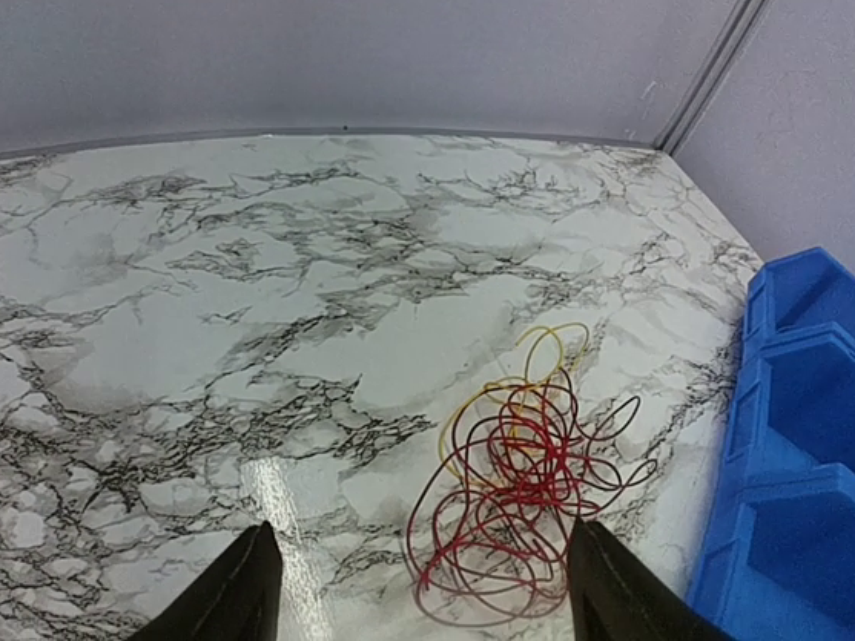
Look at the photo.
**In the direction the gripper is pointing, how far off is the compartmented blue plastic bin at (800, 560) in inches? Round it.**
4 inches.

**Give the two-axis move, ignoring depth, that centers the gripper on the compartmented blue plastic bin at (800, 560). Use inches. Round it.**
Right 11 inches and down 8 inches.

